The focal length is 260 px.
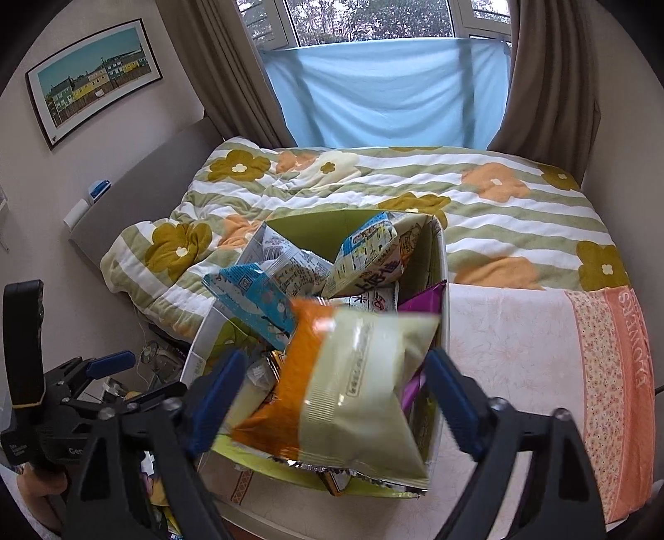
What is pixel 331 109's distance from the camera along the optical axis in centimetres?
116.1

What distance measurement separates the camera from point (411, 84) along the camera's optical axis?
3.115 feet

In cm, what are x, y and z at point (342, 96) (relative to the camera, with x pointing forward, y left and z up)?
(109.1, -5.7, 98.5)

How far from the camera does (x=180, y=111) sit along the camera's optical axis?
0.995 m

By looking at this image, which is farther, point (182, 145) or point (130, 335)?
point (182, 145)

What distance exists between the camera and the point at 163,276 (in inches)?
26.92

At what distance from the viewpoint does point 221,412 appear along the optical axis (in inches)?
3.37

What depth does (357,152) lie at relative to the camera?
1.011 m

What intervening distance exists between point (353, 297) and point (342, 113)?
1.313 meters

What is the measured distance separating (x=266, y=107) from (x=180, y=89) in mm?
566

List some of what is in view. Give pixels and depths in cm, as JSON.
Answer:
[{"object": "orange-and-cream snack bag", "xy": [344, 398], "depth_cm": 13.2}, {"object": "pale pink cloth", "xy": [518, 357], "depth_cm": 25.8}, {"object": "snack box", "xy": [440, 266], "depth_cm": 23.7}]

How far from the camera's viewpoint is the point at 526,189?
69.4 cm

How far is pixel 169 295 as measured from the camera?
67.6cm

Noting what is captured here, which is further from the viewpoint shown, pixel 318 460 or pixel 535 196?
pixel 535 196

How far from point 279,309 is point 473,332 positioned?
251 millimetres

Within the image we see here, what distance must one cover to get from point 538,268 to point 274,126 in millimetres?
1384

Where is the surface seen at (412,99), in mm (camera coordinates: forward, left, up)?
(1007, -410, 935)

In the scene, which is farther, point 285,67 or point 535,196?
point 285,67
